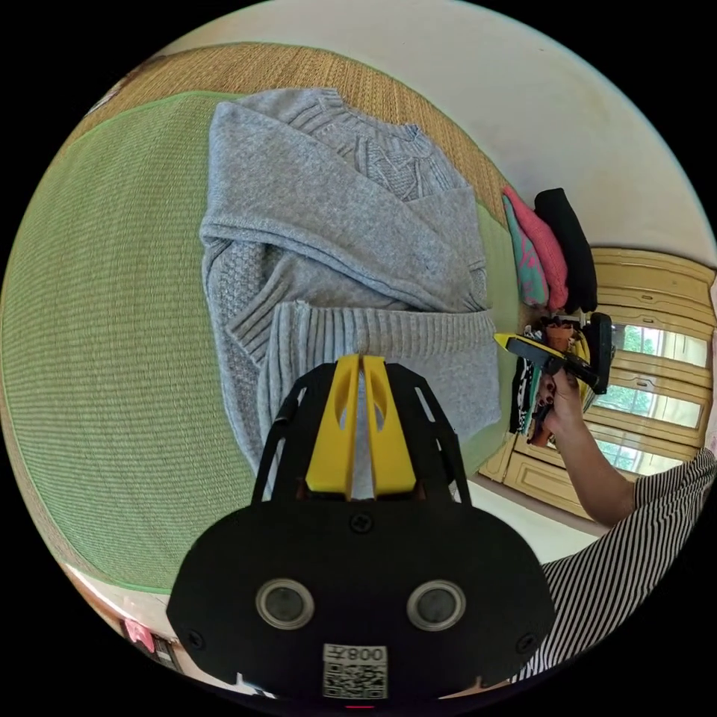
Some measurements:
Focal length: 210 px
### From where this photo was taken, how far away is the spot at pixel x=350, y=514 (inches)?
1.9

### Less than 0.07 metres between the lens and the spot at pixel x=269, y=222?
No

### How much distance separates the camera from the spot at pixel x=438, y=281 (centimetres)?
25.9

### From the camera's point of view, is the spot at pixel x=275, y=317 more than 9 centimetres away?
Yes

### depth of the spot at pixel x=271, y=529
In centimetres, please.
4.4

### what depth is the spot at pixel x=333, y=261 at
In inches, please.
7.1

